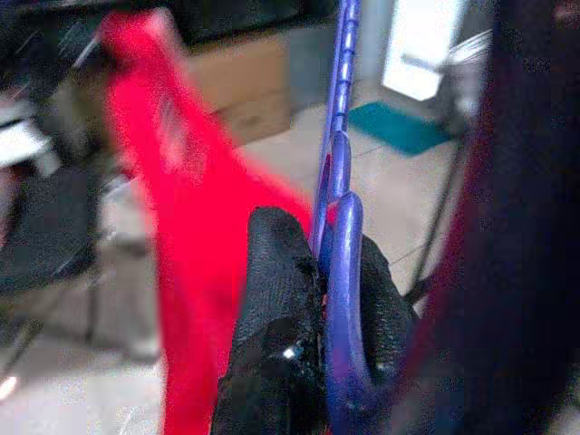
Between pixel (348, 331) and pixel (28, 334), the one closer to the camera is pixel (348, 331).
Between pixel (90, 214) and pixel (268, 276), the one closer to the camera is pixel (268, 276).
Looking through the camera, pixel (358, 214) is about seven centimetres away.
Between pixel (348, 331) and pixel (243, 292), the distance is two centimetres.
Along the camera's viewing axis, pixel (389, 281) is seven centimetres out.
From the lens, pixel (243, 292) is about seven centimetres away.
